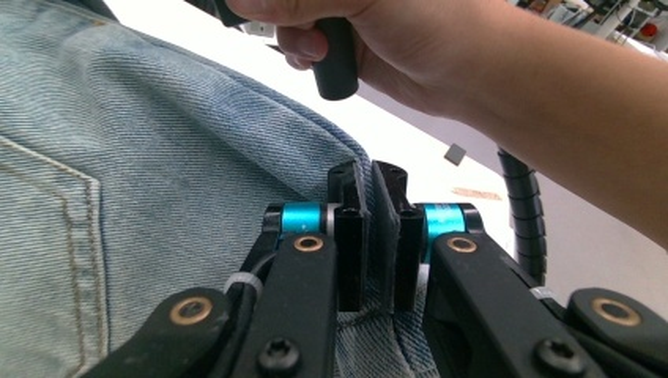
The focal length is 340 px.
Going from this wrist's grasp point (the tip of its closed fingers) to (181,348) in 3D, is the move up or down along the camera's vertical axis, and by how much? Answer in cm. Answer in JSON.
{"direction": "down", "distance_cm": 1.7}

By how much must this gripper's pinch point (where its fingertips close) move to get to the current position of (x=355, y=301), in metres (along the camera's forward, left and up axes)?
(-0.025, 0.005, -0.023)

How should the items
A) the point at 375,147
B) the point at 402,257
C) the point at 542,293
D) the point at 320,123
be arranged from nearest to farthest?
the point at 542,293
the point at 402,257
the point at 320,123
the point at 375,147

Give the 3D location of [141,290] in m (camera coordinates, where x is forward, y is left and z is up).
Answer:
(0.141, 0.080, -0.043)

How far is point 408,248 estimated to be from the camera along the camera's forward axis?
8.4 cm

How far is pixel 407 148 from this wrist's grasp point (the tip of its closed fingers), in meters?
0.29

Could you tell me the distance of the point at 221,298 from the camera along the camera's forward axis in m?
0.06

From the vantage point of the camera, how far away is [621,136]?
0.458 ft

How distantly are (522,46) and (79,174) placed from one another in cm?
19.2

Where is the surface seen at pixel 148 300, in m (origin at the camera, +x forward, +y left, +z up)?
(0.142, 0.077, -0.047)

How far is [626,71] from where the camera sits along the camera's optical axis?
0.14 meters

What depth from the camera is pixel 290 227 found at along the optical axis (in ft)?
0.29

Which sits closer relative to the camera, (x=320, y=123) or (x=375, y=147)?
(x=320, y=123)

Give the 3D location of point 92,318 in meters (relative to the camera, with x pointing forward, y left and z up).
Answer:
(0.139, 0.099, -0.054)

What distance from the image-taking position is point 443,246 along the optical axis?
7.3 centimetres

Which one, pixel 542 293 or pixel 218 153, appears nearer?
pixel 542 293

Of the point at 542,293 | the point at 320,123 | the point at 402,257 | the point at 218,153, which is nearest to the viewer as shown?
the point at 542,293

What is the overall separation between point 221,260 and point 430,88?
0.13 meters

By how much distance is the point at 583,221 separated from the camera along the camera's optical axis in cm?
43.4

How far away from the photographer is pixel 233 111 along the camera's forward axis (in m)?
0.12

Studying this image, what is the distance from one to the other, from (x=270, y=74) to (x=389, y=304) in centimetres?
35.4

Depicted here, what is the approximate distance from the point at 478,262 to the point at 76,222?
0.15 meters

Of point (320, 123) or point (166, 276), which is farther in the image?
point (166, 276)

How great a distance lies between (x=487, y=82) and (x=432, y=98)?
0.03 m

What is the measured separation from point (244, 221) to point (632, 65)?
167mm

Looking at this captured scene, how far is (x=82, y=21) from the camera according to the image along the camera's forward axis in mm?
158

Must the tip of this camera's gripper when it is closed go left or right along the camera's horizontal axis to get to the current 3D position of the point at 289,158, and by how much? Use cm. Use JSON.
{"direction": "left", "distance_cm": 2.5}
